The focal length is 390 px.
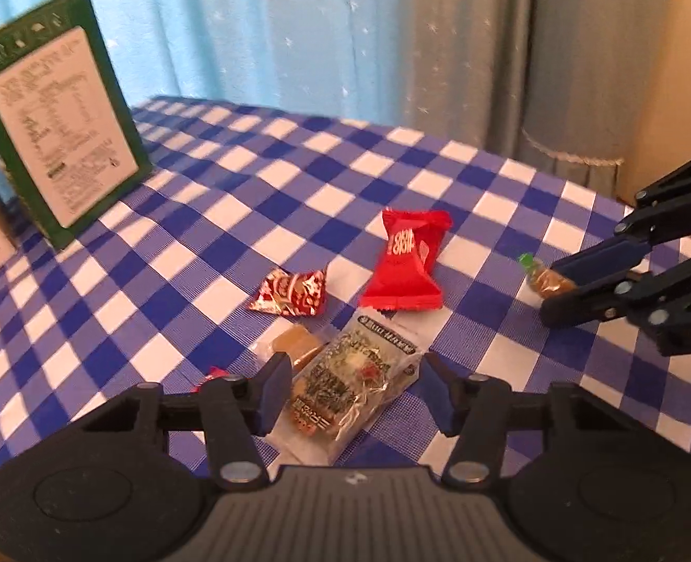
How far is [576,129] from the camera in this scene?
913 millimetres

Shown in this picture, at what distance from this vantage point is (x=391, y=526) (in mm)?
47

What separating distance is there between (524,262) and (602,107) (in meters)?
1.012

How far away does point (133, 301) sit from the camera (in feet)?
0.783

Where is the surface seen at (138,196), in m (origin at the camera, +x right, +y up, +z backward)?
(-0.193, 0.076, -0.319)

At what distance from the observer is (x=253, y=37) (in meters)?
0.605

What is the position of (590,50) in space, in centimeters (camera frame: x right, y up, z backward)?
(62.8, 58.6, -72.2)

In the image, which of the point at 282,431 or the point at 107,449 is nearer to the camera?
the point at 107,449

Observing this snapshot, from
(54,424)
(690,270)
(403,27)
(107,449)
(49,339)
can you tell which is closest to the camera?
(107,449)

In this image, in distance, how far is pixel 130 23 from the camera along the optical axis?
43.4 centimetres

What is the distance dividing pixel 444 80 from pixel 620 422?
1.118 metres

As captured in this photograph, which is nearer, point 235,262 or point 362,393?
point 362,393

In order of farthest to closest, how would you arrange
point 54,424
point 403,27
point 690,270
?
1. point 403,27
2. point 54,424
3. point 690,270

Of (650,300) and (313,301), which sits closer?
(650,300)

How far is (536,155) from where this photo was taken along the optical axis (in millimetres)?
1056

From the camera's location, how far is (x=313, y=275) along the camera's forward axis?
22.2 centimetres

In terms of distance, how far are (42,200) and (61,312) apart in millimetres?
101

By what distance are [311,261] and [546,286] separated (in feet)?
0.472

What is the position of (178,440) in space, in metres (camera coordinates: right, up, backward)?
(-0.086, -0.083, -0.176)

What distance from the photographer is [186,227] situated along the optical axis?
28.1 centimetres

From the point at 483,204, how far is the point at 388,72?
0.784m

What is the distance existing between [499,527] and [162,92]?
709mm

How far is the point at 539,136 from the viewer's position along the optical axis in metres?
1.027
